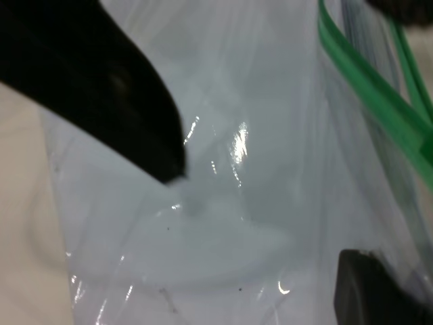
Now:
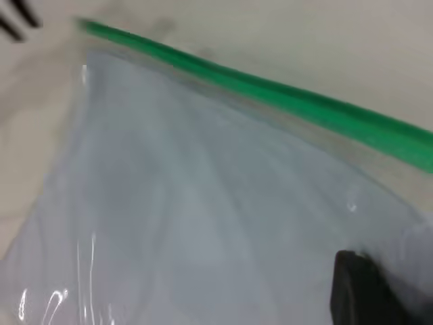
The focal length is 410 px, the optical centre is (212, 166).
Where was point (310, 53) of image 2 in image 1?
out of view
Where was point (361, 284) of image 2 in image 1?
on the gripper
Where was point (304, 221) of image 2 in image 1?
out of view
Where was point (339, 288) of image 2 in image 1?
on the gripper
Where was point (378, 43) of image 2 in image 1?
out of view
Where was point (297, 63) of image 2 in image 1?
out of view
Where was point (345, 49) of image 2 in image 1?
out of view
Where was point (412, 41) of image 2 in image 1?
out of view
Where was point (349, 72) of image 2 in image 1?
out of view
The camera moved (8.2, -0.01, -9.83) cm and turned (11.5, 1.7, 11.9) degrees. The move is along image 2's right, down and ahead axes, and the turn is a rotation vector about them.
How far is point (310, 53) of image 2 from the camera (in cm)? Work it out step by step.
In image 1: out of view, so can't triangulate
Estimated depth ~ 31.5 cm
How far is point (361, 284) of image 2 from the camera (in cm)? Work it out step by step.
In image 1: it moves with the camera, so can't triangulate
Estimated depth ~ 10.2 cm
